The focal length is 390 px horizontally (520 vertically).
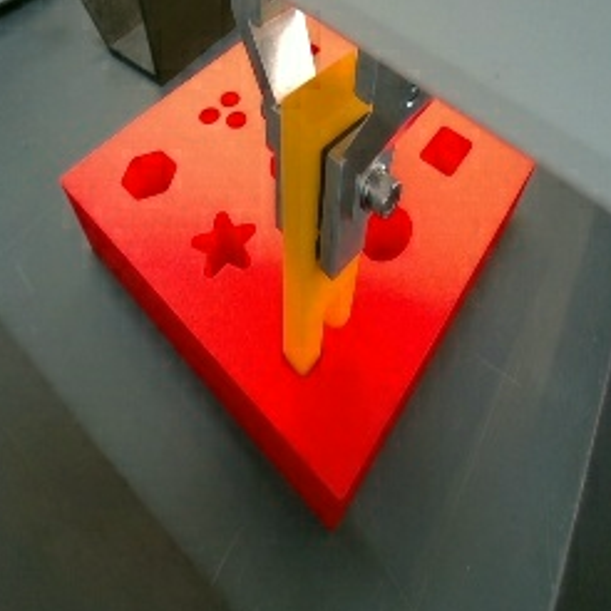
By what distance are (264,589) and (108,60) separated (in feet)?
1.328

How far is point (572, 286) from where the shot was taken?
275 mm

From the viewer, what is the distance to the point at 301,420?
176 mm

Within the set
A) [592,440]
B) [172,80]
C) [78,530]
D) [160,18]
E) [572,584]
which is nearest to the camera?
[78,530]

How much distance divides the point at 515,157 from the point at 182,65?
12.23 inches

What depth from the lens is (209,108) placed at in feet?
0.909

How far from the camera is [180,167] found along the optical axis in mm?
248

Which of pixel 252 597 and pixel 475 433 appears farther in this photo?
pixel 475 433

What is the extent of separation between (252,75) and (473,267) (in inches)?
7.58

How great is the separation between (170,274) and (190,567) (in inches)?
4.49

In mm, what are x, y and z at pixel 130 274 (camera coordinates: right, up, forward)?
(-105, 14, 230)

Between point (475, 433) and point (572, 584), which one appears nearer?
point (572, 584)

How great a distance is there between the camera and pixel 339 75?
4.72 inches

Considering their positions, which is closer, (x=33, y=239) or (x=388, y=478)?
(x=388, y=478)

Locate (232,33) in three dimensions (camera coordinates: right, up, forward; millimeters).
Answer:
(-80, 224, 423)

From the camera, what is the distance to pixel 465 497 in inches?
8.27

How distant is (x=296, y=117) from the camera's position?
108mm

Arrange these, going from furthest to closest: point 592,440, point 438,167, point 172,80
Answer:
1. point 172,80
2. point 438,167
3. point 592,440

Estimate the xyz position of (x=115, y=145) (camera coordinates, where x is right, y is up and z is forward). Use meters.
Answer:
(-0.128, 0.081, 0.257)

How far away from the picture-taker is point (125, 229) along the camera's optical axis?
0.740 ft

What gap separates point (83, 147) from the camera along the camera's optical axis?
13.15 inches

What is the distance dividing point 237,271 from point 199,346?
0.037 meters

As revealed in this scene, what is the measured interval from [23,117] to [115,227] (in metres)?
0.218
